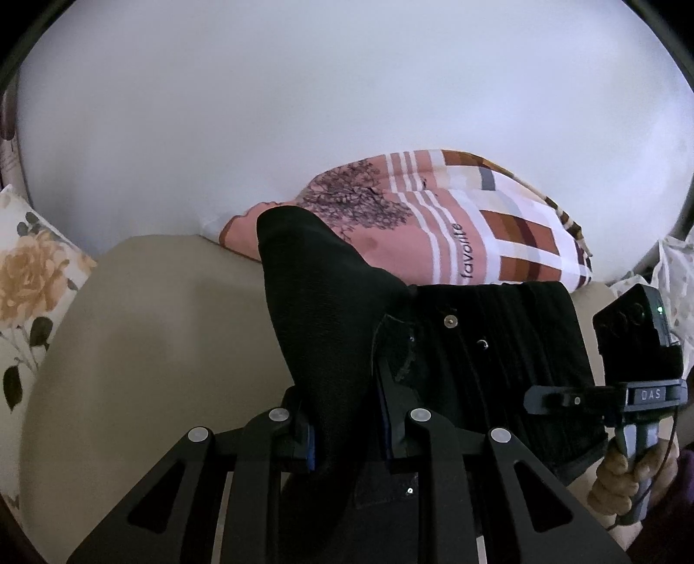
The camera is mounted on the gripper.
Give me the range from the camera to the white wall near (347, 87). [cm] -> 31.9 cm
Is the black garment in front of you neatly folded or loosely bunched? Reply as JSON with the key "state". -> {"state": "loosely bunched"}
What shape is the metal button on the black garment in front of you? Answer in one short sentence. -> The metal button is round.
What distance is the spot near (152, 347) from the camera at in cm? -> 22.9 cm
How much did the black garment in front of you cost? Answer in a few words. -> Can't tell from the photo.
The black pants near (499, 347) and pixel (387, 154): which is further from the camera? -> pixel (387, 154)
I want the depth gap: how far behind pixel (270, 419) is pixel (338, 175) in cm? -> 33.7 cm
